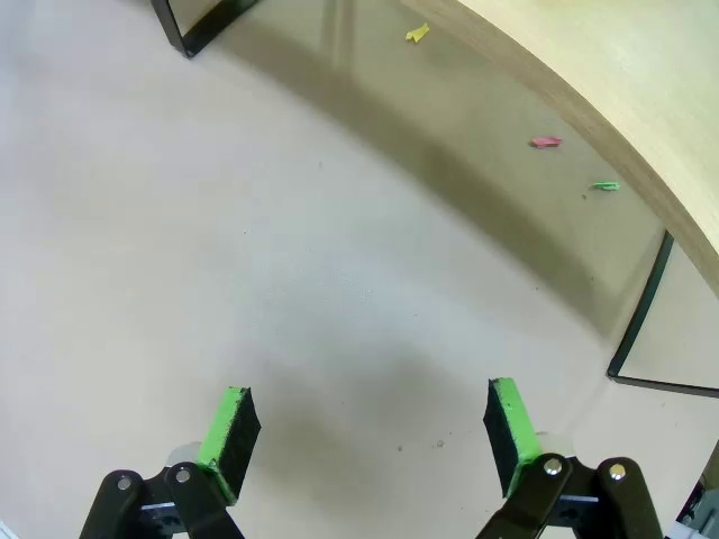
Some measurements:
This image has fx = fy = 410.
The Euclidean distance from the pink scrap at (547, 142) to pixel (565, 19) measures 19.2 centimeters.
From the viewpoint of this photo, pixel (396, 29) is 27.3 centimeters away.
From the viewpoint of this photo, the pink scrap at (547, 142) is 27.8 centimeters away.
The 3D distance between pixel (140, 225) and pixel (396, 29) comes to 23.5 centimeters.
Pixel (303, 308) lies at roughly 24.7 centimeters from the camera.
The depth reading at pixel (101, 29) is 24.7 centimeters.
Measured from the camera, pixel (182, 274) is 24.0 centimeters away.
